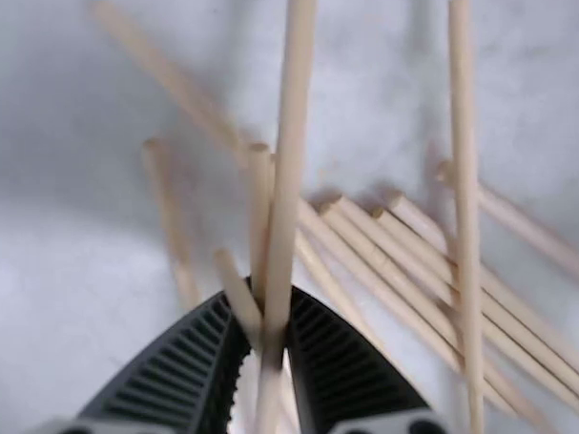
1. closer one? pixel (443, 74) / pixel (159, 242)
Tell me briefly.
Between pixel (159, 242) and pixel (443, 74), the nearer to the camera turns out to be pixel (443, 74).
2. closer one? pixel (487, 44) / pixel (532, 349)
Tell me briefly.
Between pixel (532, 349) and pixel (487, 44), the nearer to the camera turns out to be pixel (487, 44).
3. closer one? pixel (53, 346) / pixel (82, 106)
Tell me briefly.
Between pixel (82, 106) and pixel (53, 346), the nearer to the camera turns out to be pixel (82, 106).
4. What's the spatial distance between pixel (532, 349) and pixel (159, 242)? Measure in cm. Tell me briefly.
In the real scene, pixel (532, 349) and pixel (159, 242) are separated by 12.8 cm, point to point.
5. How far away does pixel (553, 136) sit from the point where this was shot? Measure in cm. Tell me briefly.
The distance between the lens and pixel (553, 136) is 10.7 cm.
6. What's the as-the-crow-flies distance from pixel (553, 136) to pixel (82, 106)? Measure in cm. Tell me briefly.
Pixel (553, 136) and pixel (82, 106) sit about 11.2 cm from each other.
